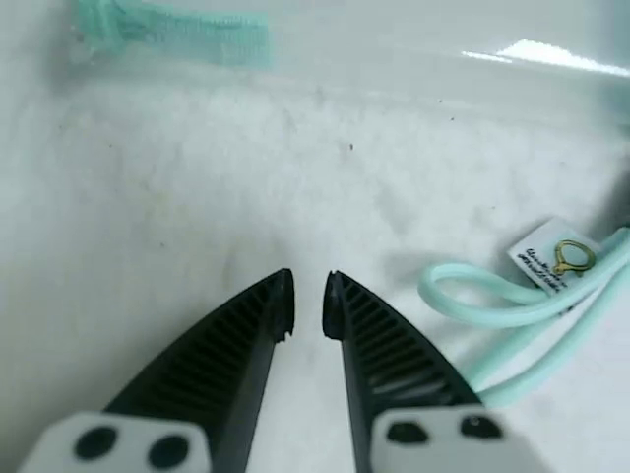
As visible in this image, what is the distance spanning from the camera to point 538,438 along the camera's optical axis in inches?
6.98

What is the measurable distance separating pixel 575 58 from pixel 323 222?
0.138 m

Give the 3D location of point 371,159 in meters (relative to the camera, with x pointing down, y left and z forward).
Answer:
(-0.033, -0.020, 0.189)

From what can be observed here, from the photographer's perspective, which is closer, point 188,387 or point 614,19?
point 188,387

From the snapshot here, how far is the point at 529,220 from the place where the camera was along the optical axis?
19.2cm

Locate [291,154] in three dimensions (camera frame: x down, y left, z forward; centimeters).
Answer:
(-3.4, 1.3, 18.5)

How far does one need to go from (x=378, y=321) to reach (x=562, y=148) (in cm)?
13.6

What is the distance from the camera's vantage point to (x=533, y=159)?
0.639 ft

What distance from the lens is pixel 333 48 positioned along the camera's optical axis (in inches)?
7.48

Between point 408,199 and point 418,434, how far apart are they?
0.405 feet

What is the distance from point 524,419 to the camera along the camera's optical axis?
0.582 ft

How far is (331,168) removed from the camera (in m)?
0.185

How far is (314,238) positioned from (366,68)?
77 millimetres

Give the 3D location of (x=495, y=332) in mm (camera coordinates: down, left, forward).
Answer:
(39, -70, 181)

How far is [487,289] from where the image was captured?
7.15 inches

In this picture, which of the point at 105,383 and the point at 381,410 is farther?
the point at 105,383

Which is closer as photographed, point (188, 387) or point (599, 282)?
point (188, 387)

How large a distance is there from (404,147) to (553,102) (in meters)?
0.070

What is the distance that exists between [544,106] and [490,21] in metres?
0.045

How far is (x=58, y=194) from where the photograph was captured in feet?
0.559

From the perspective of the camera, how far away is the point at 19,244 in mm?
164
